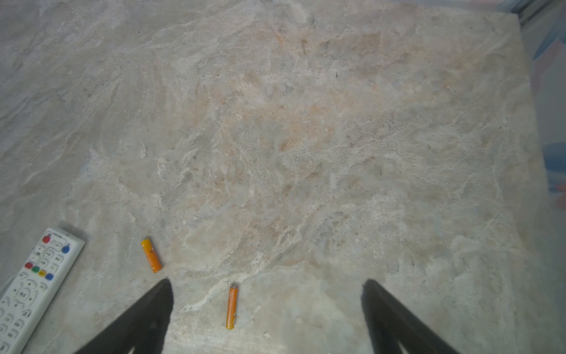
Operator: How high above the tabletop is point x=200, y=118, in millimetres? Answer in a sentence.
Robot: Its height is 0 mm.
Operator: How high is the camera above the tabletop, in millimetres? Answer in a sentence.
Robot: It's 282 mm up.
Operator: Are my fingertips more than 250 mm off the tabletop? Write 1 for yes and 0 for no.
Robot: 0.
